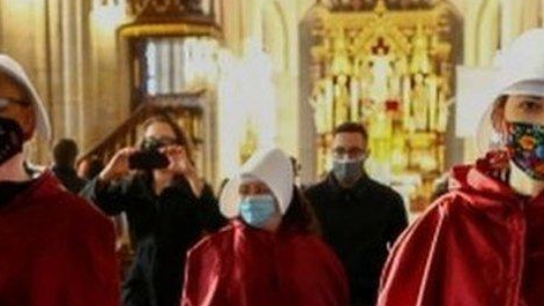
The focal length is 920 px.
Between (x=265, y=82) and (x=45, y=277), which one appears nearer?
(x=45, y=277)

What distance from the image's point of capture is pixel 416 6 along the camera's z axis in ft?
99.0

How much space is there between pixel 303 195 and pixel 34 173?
1.60 m

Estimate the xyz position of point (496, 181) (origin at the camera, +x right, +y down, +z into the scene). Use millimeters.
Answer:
(604, 78, 2467)

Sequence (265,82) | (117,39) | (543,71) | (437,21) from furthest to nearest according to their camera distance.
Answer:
1. (437,21)
2. (265,82)
3. (117,39)
4. (543,71)

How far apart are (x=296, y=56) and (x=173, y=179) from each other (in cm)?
2662

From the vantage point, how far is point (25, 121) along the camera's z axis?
273 centimetres

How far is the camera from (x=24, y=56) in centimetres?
1355

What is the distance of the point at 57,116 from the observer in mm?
14627

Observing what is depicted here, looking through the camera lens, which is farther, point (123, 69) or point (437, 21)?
point (437, 21)

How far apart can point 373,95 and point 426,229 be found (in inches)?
1063

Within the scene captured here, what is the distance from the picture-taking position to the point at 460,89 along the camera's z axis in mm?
13670

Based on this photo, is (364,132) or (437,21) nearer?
(364,132)

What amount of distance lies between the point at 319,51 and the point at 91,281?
2771 cm

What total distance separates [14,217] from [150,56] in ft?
46.1

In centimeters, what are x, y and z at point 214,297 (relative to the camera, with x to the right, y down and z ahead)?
(-24, 60, 381)

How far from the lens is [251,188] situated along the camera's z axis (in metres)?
3.95

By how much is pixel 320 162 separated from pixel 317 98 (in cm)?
207

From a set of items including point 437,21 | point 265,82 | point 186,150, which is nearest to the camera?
point 186,150

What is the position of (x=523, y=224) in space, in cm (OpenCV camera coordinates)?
(66, 19, 238)

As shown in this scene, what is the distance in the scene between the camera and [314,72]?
30.6 metres

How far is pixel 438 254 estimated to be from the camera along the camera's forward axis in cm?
248

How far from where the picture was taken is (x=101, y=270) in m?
2.69
